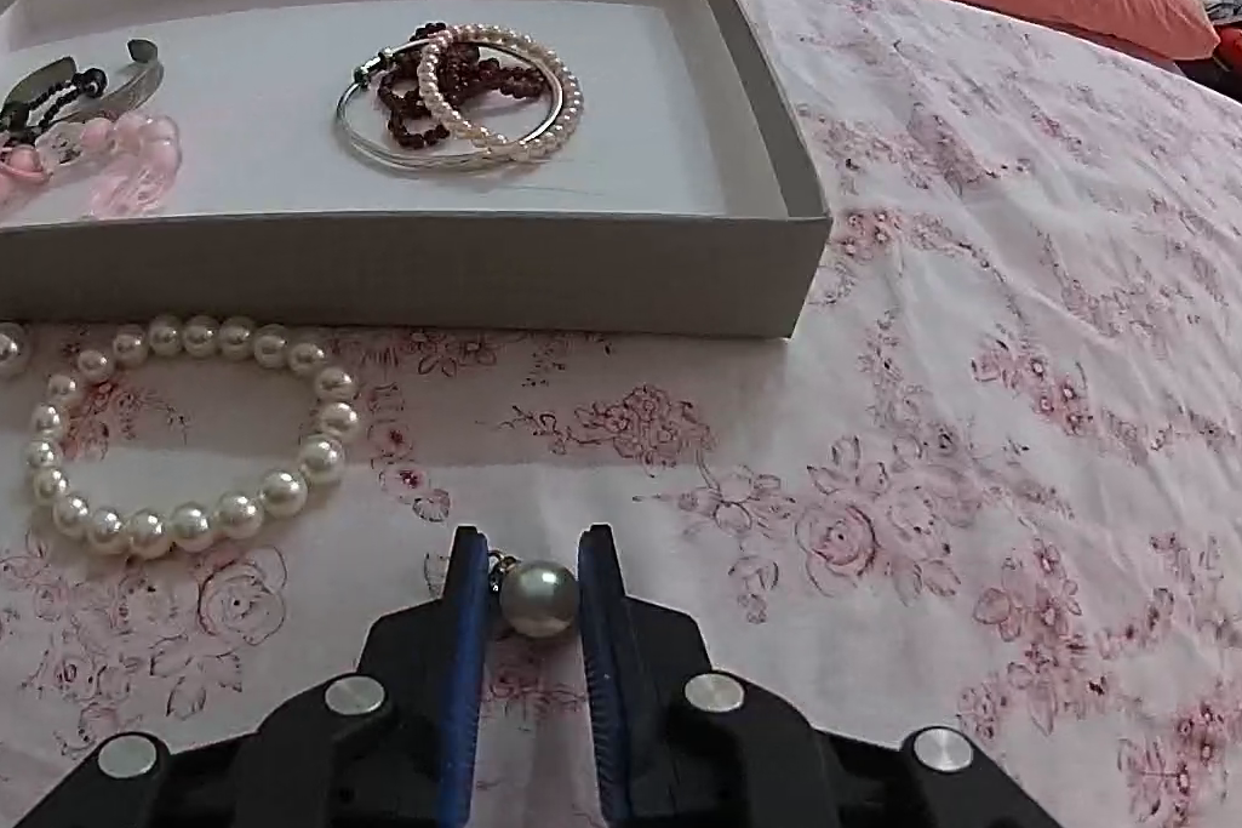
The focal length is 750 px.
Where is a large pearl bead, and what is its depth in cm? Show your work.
Location: (538, 592)
Edges: (539, 561), (539, 639)
Span in the image = 639 − 561 = 78 px
Physical span ≈ 1.3 cm
Distance from the camera = focal length × physical span / span in the image = 750 × 1.3 / 78 = 12.5 cm
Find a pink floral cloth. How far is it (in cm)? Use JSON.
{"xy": [1097, 466], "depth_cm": 14.1}
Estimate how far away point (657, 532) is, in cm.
13.5
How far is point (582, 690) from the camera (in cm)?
11.6
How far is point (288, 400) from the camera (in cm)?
15.2
